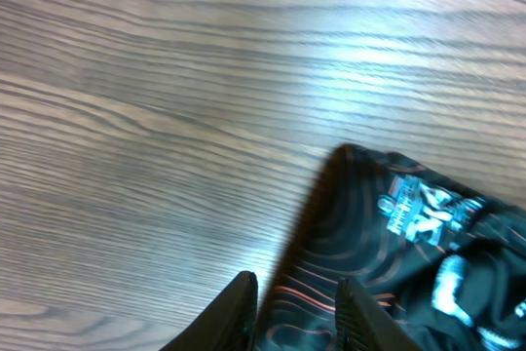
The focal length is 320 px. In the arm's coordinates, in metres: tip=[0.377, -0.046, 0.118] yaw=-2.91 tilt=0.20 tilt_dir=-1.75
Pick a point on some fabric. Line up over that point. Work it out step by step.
Fabric: at (483, 273)
Spot straight below the gripper: (283, 176)
Gap right in the picture ≈ 0.124 m
Gap up in the picture ≈ -0.053 m
Picture right, in the arm's axes = (cos(yaw), sin(yaw)) = (cos(-2.91), sin(-2.91)) = (-0.973, -0.230)
Picture up, in the arm's axes = (-sin(yaw), cos(yaw)) = (0.230, -0.973)
Move = gap right · picture right + gap up · picture up = 0.124 · (-0.973, -0.230) + (-0.053) · (0.230, -0.973) = (-0.133, 0.023) m
Goal = tip + move = (0.377, -0.046) + (-0.133, 0.023) = (0.244, -0.023) m
Length of the move = √((-0.133)² + 0.023²) = 0.135 m
Lined up to begin with (within 0.02 m)? 0.135 ≥ 0.02, so no
